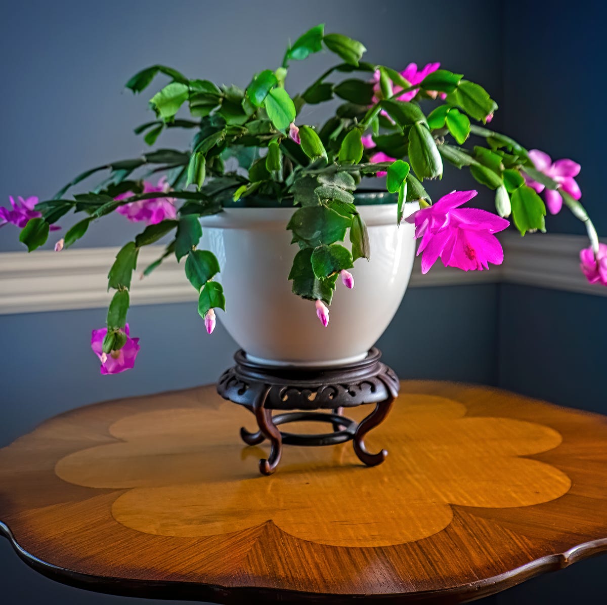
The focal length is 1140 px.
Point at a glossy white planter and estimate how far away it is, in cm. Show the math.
Location: (294, 315)
Opposite edges: (219, 281), (403, 294)
Apparent size = √((403 − 219)² + (294 − 281)²) = 184 px
Actual size ≈ 18.3 cm
Distance from the camera = focal length × actual size / apparent size = 1140 × 18.3 / 184 = 113.4 cm
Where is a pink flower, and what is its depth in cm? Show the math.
Location: (458, 234)
Opposite edges: (406, 219), (501, 245)
Apparent size = √((501 − 406)² + (245 − 219)²) = 98 px
Actual size ≈ 8.6 cm
Distance from the camera = focal length × actual size / apparent size = 1140 × 8.6 / 98 = 100.0 cm
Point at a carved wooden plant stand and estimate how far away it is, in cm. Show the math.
Location: (310, 401)
Opposite edges: (217, 392), (390, 403)
Apparent size = √((390 − 217)² + (403 − 392)²) = 173 px
Actual size ≈ 17.6 cm
Distance from the camera = focal length × actual size / apparent size = 1140 × 17.6 / 173 = 116.0 cm
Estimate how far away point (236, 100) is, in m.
1.112
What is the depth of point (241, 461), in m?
1.207
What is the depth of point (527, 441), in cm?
125.0
